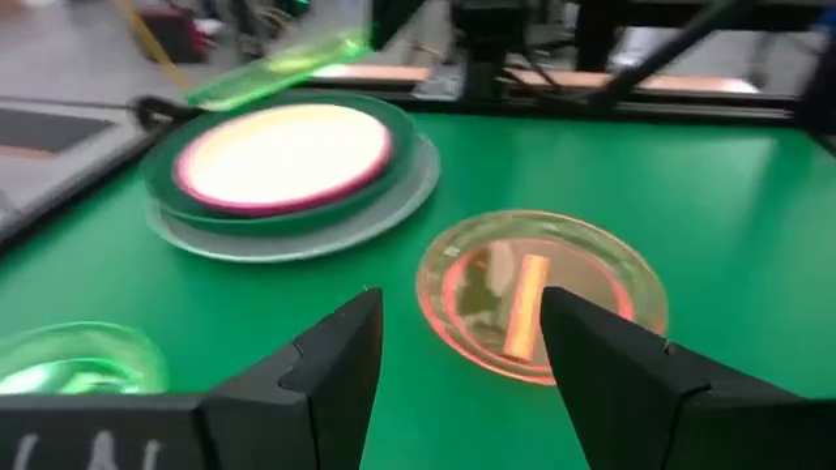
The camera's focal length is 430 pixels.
**Do you know how far the fingertips are from the dark-green plate at (x=204, y=217)?
[a] 41.9 cm [b] 28.8 cm**
b

